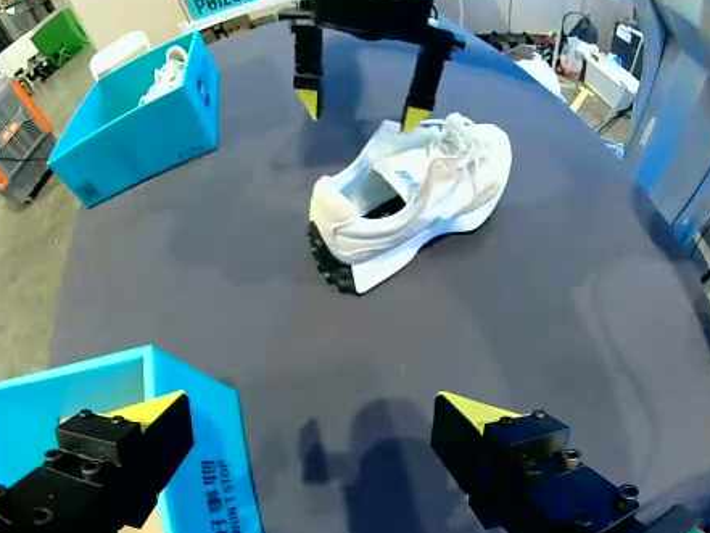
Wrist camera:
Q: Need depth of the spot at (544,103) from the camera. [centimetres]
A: It's 50.5 centimetres away.
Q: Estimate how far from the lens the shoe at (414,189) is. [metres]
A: The shoe at (414,189) sits about 0.319 metres away.
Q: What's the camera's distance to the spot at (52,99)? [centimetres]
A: Roughly 334.4 centimetres.
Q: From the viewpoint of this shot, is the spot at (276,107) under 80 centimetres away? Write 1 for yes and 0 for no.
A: 1
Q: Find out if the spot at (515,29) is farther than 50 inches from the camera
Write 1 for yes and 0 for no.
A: 1
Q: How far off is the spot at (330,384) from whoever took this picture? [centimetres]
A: Around 31.5 centimetres.
